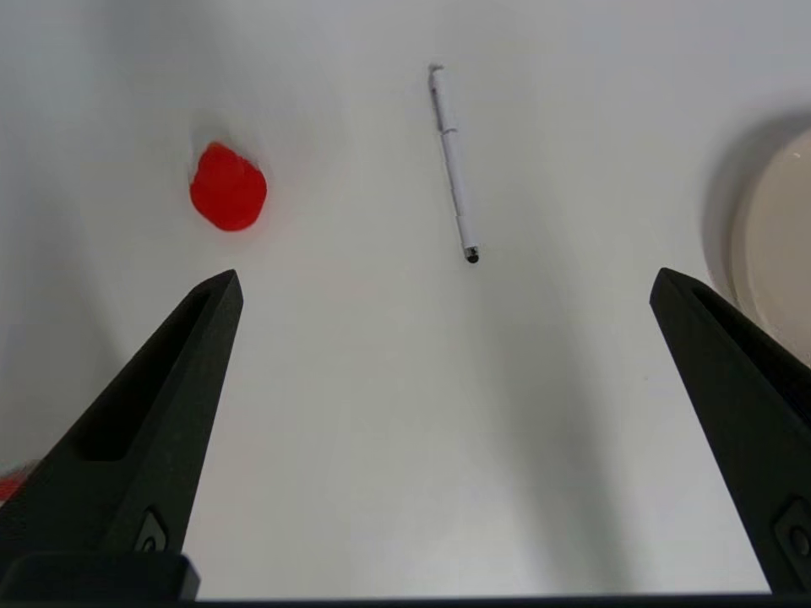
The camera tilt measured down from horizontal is 80°.
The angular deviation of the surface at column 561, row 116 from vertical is 90°.
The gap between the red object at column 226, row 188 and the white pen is 12 cm.
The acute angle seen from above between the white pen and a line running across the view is 79°.
